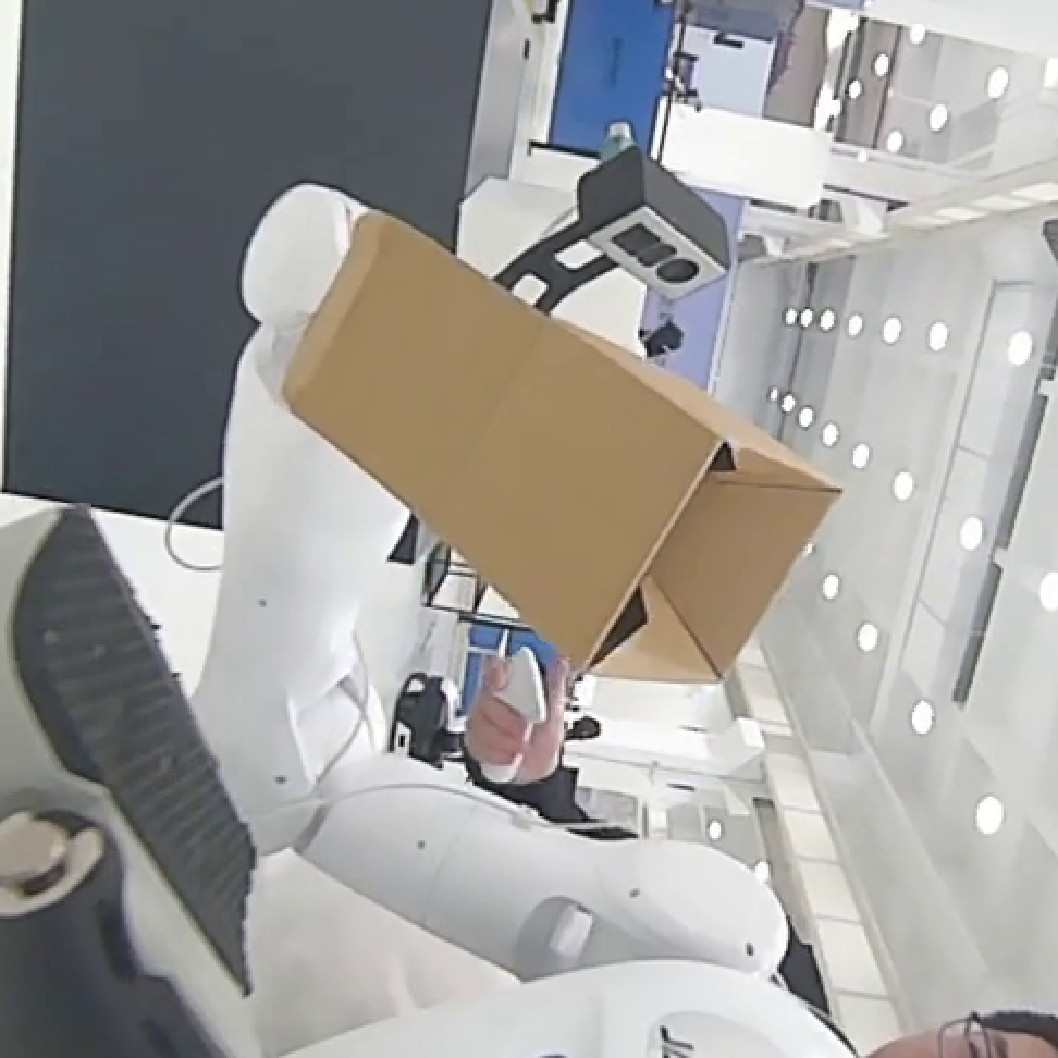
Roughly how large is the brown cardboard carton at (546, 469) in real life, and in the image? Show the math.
Real span ≈ 19.1 cm
Endpoints: (314, 322), (766, 608)
Span in pixels = √((766 − 314)² + (608 − 322)²) = 535 px
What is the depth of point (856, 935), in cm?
700.4
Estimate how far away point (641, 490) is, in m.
0.30
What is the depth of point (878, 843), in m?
7.33
